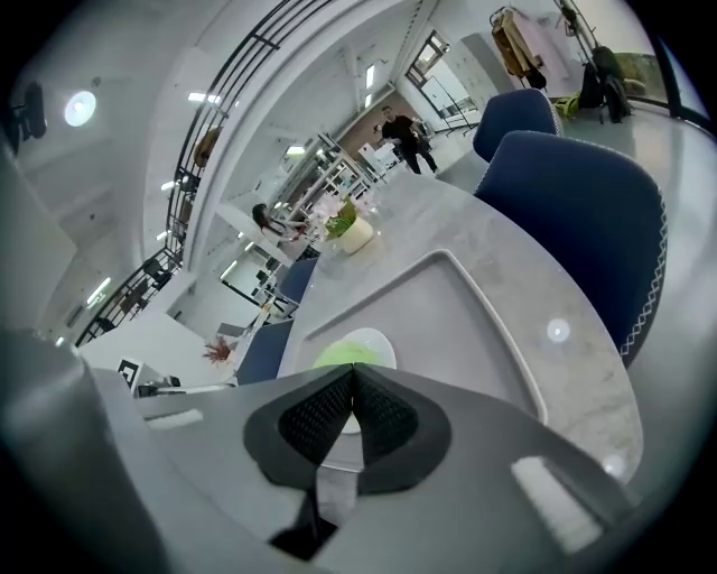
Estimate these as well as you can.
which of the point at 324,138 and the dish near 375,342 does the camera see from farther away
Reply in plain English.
My answer is the point at 324,138.
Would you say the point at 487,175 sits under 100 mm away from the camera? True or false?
False.
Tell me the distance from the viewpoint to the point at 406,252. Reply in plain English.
I'd estimate 370 mm.
